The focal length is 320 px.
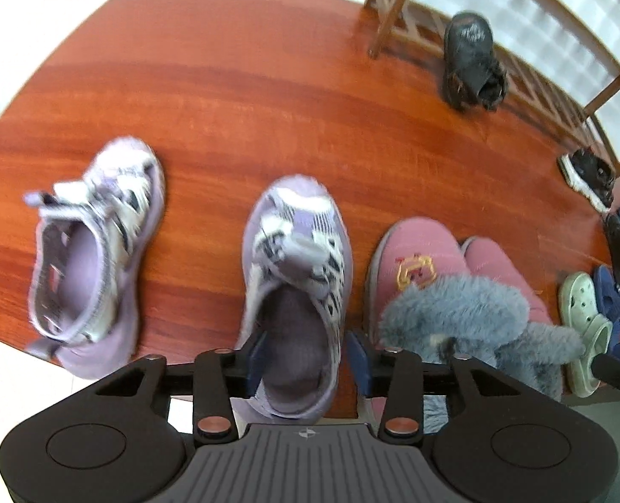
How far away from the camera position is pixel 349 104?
14.69 inches

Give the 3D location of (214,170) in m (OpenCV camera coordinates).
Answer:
(-0.091, -0.078, 0.286)

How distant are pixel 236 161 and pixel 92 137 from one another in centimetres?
16.9

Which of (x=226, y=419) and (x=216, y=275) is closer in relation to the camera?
(x=226, y=419)

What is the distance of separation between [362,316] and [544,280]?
0.297m

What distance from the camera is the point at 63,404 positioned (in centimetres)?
5.3

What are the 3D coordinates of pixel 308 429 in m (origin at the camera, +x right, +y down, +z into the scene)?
(0.000, 0.037, 0.059)

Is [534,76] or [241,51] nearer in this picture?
[241,51]

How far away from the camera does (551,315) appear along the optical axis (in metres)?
0.331

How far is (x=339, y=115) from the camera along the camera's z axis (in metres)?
0.360

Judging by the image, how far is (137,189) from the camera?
0.691 ft

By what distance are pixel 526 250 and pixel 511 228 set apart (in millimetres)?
38

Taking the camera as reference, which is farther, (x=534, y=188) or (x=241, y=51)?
(x=534, y=188)

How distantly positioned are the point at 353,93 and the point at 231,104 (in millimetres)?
165

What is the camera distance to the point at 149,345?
0.687 feet

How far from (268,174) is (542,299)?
378 millimetres

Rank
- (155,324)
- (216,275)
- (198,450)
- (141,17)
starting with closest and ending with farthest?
(198,450) → (155,324) → (216,275) → (141,17)

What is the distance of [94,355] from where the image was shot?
6.63 inches

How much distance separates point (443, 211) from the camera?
0.341m

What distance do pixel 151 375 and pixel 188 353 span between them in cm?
15.1

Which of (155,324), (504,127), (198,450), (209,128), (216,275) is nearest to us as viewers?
(198,450)

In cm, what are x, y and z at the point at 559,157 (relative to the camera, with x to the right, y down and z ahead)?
(54.1, -20.8, 50.9)

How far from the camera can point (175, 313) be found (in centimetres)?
22.6
